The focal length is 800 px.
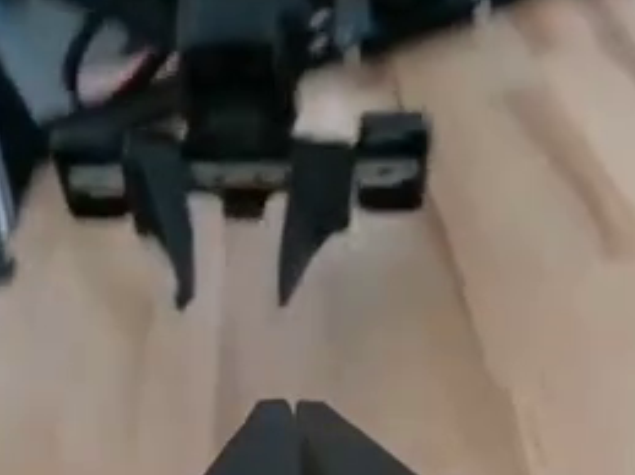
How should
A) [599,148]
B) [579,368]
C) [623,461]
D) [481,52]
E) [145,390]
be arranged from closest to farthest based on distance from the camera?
[623,461], [579,368], [145,390], [599,148], [481,52]

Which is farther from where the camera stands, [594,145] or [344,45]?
[344,45]

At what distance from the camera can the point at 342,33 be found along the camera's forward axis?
674 millimetres

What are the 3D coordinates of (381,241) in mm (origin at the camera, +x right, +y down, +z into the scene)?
(36, 3, 478)

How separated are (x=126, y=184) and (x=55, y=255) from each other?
23.3 cm

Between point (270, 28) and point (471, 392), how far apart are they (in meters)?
0.187

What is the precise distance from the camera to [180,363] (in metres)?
0.445

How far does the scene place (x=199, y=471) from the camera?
14.92 inches

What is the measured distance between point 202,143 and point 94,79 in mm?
454

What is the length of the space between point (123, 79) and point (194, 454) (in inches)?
19.10

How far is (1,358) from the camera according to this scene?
501mm

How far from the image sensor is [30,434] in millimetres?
434

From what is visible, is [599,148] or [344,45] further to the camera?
[344,45]

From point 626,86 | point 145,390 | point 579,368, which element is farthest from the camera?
point 626,86

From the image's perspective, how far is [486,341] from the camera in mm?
395

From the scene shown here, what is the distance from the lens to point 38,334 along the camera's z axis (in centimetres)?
50.8

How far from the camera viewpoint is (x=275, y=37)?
1.166 ft

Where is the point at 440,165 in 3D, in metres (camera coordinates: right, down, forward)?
(0.075, -0.045, 0.522)

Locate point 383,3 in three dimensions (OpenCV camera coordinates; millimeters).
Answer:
(51, -190, 677)

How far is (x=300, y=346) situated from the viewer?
1.405ft

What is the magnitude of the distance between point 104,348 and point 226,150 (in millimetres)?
167

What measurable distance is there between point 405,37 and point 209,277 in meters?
0.291

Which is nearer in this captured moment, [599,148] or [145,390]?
[145,390]
